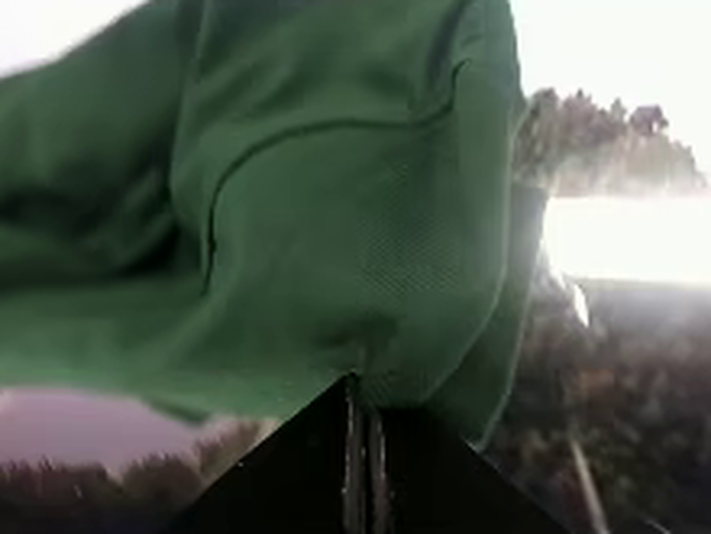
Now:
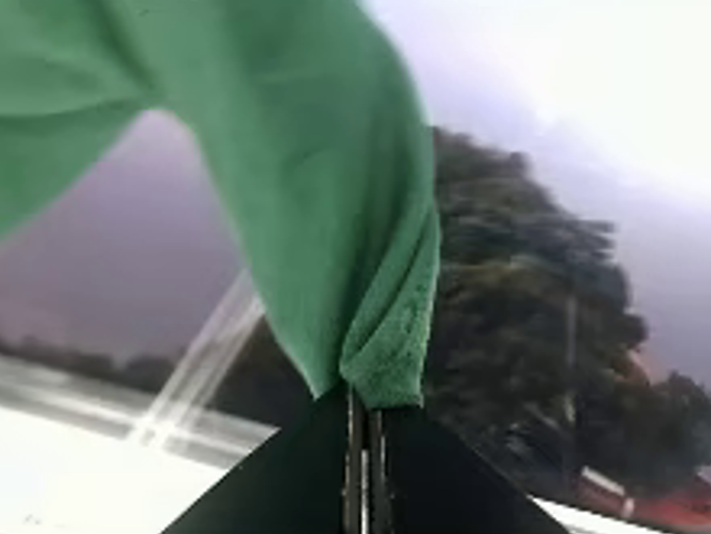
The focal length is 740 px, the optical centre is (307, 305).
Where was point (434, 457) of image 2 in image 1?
on the gripper
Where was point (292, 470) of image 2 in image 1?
on the gripper
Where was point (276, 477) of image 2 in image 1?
on the gripper
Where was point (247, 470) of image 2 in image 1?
on the gripper
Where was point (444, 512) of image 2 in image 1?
on the gripper
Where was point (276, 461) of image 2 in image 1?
on the gripper
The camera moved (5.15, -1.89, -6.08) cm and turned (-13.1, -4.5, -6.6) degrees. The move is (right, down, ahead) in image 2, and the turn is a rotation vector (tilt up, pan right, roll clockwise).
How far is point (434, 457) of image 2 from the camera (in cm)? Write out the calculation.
Same point in image 1: it moves with the camera, so can't triangulate
Depth ≈ 12.8 cm
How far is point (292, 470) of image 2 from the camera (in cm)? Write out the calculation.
Same point in image 1: it moves with the camera, so can't triangulate
Depth ≈ 12.1 cm
